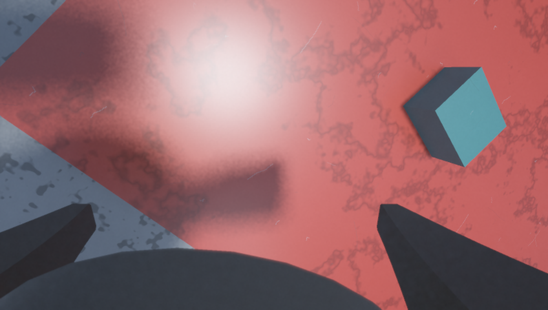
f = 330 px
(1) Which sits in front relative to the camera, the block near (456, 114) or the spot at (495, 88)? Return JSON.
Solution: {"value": "block near (456, 114)"}
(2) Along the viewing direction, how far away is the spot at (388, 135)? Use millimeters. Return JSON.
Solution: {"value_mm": 177}
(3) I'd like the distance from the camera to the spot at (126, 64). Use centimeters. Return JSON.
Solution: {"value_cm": 12.8}
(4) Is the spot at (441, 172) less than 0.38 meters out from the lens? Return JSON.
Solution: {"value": true}
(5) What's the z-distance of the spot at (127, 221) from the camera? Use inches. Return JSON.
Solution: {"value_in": 5.7}
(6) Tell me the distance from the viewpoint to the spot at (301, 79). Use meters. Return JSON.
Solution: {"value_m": 0.153}
